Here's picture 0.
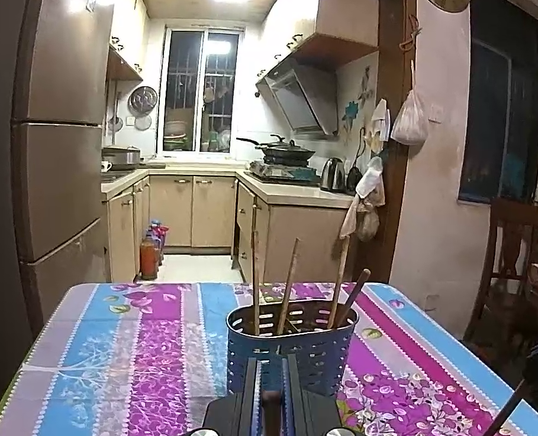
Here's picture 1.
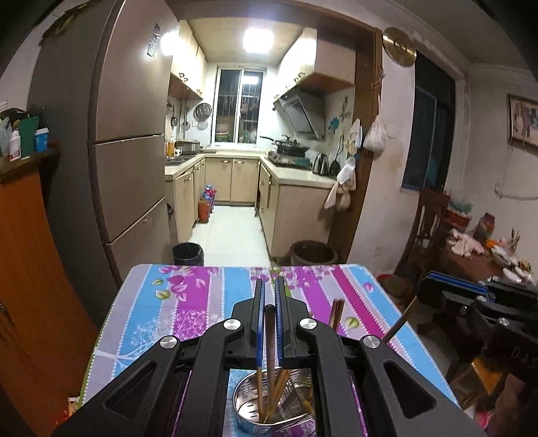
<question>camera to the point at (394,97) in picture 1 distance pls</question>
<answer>1.06 metres</answer>
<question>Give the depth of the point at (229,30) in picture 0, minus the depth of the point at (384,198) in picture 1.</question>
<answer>2.03 metres</answer>
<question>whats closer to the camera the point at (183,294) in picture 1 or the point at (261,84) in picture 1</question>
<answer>the point at (183,294) in picture 1</answer>
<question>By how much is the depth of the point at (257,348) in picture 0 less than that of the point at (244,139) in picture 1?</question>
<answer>2.90 metres</answer>
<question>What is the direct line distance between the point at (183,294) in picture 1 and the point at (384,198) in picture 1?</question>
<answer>1.50 metres</answer>
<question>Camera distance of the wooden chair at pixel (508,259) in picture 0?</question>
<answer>1.82 metres</answer>
